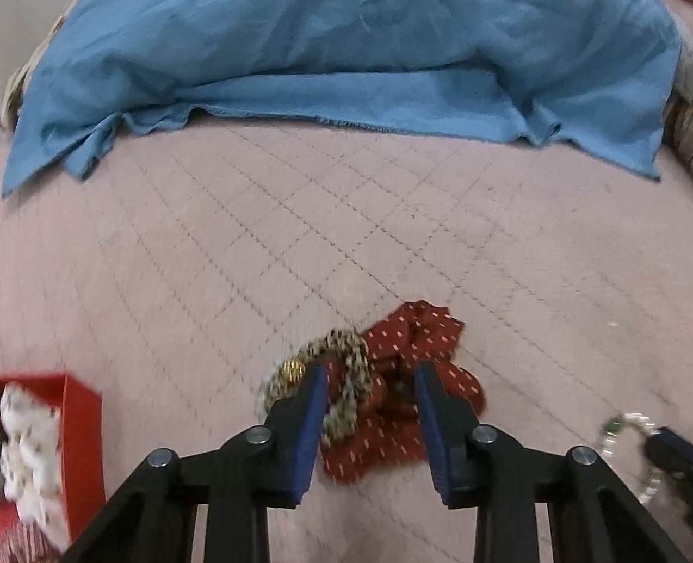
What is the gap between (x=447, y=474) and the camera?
2.50 inches

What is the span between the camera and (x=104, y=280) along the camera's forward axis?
202 mm

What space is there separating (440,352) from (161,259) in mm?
195

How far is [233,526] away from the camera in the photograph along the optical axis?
50mm

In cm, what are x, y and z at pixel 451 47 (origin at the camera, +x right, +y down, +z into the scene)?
(10.9, -25.6, 28.4)

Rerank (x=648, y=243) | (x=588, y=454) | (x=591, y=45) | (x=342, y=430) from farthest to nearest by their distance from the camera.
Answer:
(x=591, y=45)
(x=648, y=243)
(x=342, y=430)
(x=588, y=454)

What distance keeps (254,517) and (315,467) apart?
0.102 m

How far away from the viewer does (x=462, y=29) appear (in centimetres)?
26.5

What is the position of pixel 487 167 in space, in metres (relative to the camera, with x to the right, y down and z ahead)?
(0.130, -0.107, 0.279)

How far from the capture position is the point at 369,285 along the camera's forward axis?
0.672 ft

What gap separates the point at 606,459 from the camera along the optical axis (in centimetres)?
13.5

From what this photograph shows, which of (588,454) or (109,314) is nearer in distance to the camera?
(588,454)

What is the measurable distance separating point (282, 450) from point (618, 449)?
206 mm

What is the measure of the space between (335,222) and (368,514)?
7.28 inches

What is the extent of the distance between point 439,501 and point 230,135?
1.139ft

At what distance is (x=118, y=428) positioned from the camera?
0.147 metres

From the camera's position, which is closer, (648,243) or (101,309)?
(101,309)

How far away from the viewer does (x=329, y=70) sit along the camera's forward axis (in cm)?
31.5

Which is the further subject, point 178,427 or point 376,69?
point 376,69

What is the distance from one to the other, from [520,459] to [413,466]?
0.319 ft

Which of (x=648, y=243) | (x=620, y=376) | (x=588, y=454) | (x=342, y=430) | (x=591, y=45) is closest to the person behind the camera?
(x=588, y=454)

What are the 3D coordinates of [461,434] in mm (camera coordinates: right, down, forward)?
(29, 39, 75)

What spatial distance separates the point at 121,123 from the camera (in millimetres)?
310
